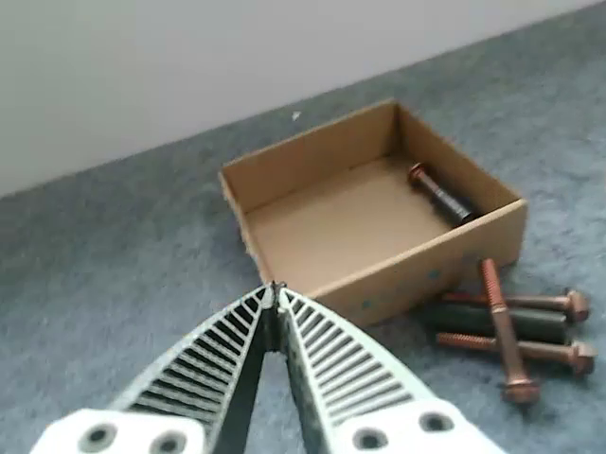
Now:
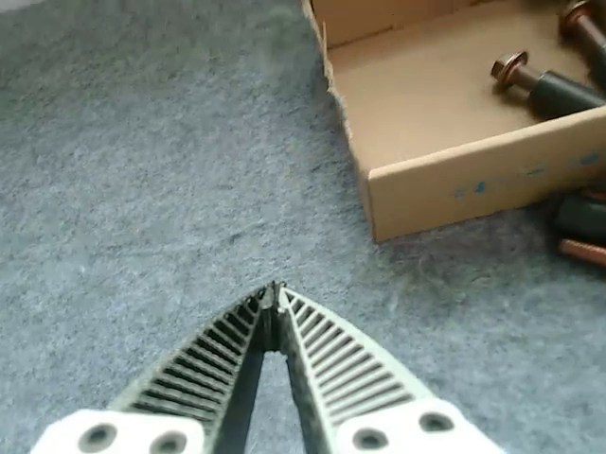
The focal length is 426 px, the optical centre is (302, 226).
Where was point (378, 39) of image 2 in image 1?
[286, 200]
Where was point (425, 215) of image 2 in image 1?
hidden
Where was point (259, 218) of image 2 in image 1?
hidden
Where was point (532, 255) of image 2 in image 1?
[419, 348]
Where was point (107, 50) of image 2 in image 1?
[65, 232]
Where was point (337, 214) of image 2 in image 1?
hidden
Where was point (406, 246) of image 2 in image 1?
hidden
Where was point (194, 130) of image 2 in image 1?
[148, 287]
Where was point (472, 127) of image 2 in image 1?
[362, 258]
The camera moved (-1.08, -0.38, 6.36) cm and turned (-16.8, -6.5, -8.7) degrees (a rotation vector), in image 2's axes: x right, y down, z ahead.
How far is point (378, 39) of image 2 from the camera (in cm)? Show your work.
Match in image 1: (286, 200)
Lens distortion: small
Corrected for the turn = (286, 200) rotated by (16.8, 6.5, 8.7) degrees = (349, 70)
Disparity in y = 70 - 39 = 31 px
Pixels from centre = 70 - 226 = -156 px
Depth = (focal length · move down - pixels from centre · move ahead) / disparity = (426 · (-0.38) - (-156) · 6.36) / 31 = (-161.88 - (-992.16)) / 31 = 830.28 / 31 = 26.8 cm
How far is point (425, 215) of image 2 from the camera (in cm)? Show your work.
Match in image 1: hidden, so can't triangulate
Estimated depth ≈ 19.0 cm
